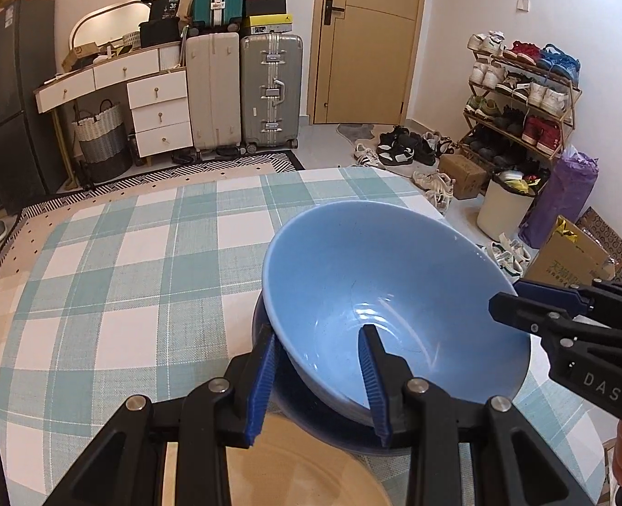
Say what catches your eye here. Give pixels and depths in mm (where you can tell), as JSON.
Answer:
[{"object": "beige plate", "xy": [307, 497], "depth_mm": 174}, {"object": "darker blue dish", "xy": [317, 420]}, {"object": "shoe rack", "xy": [518, 93], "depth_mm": 1201}, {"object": "large light blue bowl", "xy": [385, 291], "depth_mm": 247}, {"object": "green-and-white checked table", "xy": [119, 291], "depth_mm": 340}, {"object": "cardboard box", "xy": [569, 259]}]

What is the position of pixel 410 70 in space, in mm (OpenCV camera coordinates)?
(1038, -1944, 2386)

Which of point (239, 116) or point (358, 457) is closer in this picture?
point (358, 457)

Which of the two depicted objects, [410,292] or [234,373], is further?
[410,292]

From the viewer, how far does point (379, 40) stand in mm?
2105

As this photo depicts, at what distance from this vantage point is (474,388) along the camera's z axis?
15.9 centimetres

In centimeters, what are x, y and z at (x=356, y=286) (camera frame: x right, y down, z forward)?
(4.0, 2.9, 24.1)

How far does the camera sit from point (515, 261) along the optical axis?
108.8cm

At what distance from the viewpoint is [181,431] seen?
61mm

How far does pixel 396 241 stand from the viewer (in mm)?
247

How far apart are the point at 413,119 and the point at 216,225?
9.912 feet

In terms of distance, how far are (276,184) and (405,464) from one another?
53.3 cm

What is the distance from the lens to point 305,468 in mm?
193

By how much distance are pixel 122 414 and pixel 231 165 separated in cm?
186.0

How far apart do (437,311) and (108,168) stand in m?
2.269

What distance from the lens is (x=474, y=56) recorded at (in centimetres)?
165.3

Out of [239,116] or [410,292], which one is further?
[239,116]

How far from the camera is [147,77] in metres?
1.368
